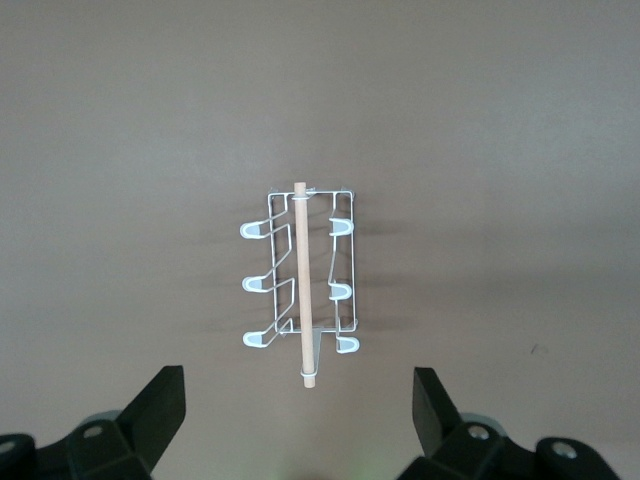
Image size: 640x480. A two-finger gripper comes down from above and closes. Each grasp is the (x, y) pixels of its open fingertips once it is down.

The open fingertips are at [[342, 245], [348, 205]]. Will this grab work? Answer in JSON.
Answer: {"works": true}

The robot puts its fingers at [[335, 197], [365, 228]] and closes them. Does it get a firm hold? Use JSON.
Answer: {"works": false, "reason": "slips"}

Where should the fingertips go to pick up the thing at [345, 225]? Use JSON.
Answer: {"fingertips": [[340, 207], [341, 240]]}

